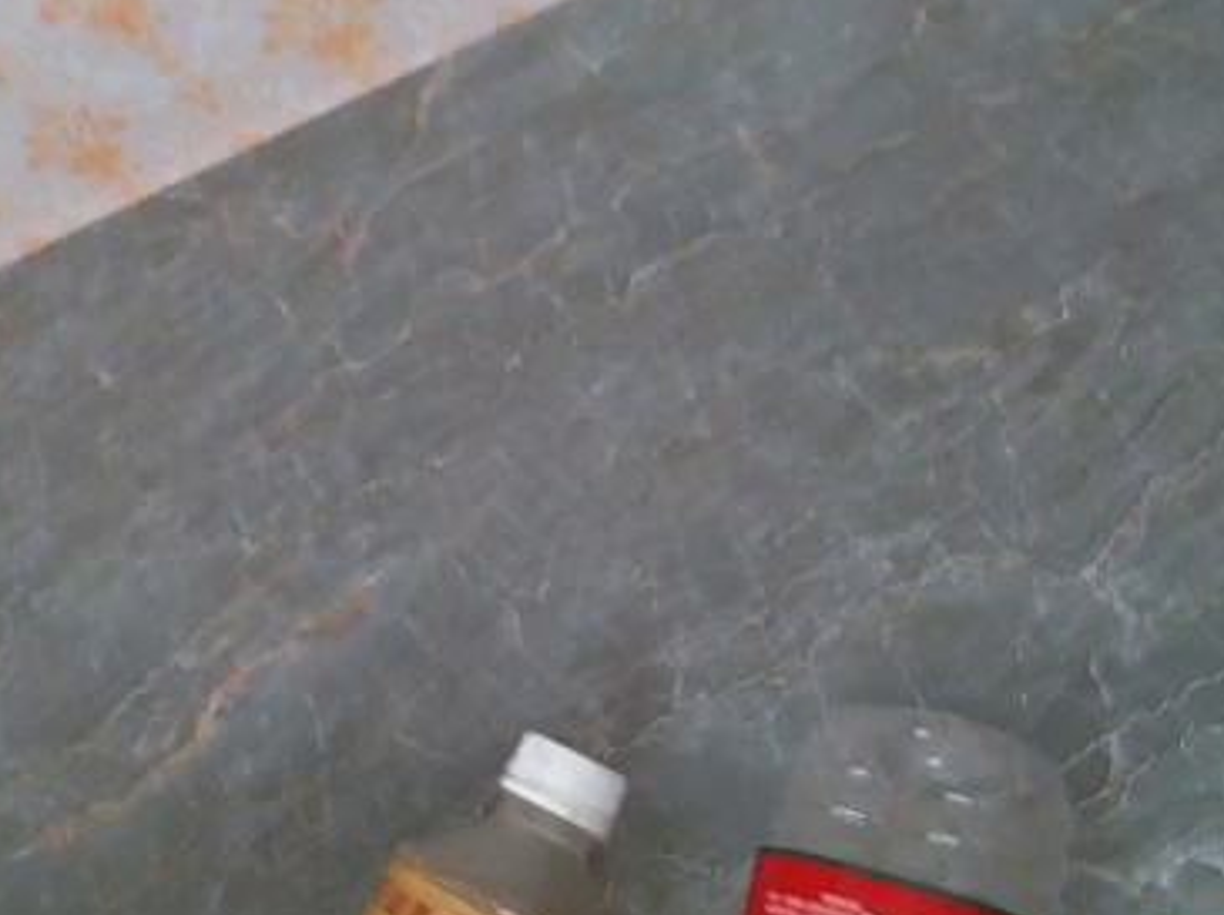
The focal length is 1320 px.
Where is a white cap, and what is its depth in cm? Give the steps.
Position in the image: (551, 775)
Opposite edges: (512, 757), (614, 808)
Size in the image = √((614 − 512)² + (808 − 757)²) = 114 px
Actual size ≈ 3.0 cm
Distance = focal length × actual size / size in the image = 1320 × 3.0 / 114 = 34.7 cm
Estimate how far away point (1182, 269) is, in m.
0.355
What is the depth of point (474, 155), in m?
0.523
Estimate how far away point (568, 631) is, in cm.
40.9
